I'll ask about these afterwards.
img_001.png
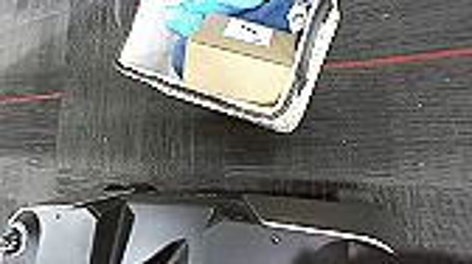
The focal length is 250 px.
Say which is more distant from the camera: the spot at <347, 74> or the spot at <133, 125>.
The spot at <133, 125>
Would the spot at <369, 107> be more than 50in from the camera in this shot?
No
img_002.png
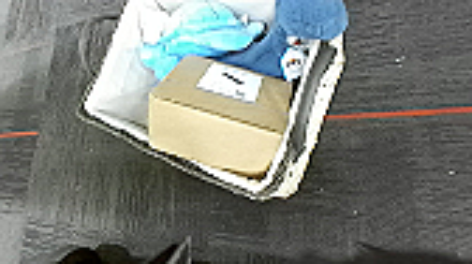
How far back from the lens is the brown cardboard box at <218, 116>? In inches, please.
11.0in
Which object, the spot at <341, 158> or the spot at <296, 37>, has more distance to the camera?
The spot at <341, 158>
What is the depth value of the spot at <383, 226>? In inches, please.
15.0in
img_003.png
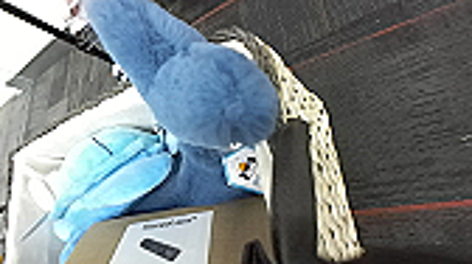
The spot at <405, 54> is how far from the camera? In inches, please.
17.2in
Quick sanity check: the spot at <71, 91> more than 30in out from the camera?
Yes
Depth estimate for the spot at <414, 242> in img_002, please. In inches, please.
14.2in
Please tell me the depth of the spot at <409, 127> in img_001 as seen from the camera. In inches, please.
18.3in
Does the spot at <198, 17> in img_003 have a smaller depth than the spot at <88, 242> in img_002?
No
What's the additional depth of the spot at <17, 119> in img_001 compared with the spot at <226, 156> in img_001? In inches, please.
12.7in
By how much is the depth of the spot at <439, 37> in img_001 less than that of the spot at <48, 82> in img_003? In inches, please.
39.1in
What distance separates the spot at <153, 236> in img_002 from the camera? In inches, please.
21.2in
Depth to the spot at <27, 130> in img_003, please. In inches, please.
58.3in
